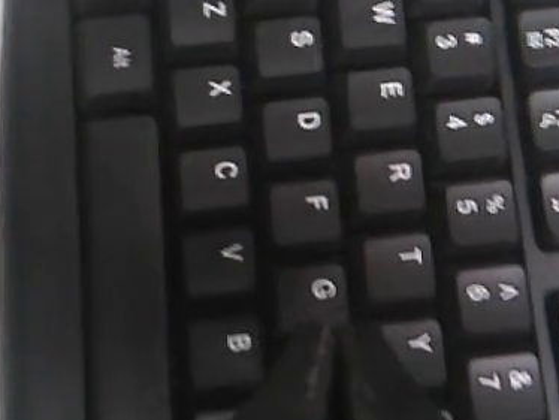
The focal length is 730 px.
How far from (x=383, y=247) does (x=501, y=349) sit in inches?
1.31

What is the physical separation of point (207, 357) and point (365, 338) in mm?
59

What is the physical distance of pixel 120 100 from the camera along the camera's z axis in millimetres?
170

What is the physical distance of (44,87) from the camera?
17.4 cm

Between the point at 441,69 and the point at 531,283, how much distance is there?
0.05 meters

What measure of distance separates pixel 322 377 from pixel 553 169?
9.2cm

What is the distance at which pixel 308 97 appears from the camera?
16.6cm

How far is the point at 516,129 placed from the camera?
0.541 ft

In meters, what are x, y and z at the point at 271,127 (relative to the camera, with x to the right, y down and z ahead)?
(-0.002, -0.018, 0.165)

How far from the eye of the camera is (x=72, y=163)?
0.17m

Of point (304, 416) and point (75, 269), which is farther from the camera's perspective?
point (75, 269)

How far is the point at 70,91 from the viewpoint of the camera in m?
0.17

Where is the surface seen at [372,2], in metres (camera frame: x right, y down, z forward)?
(0.022, -0.048, 0.169)

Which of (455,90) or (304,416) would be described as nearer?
(304,416)

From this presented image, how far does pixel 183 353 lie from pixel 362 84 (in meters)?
0.07

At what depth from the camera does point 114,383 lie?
0.16 m

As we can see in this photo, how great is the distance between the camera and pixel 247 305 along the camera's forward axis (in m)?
0.16

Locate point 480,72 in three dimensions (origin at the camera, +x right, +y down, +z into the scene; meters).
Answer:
(0.046, -0.031, 0.165)

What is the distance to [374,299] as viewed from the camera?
15.8cm

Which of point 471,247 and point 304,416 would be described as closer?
point 304,416
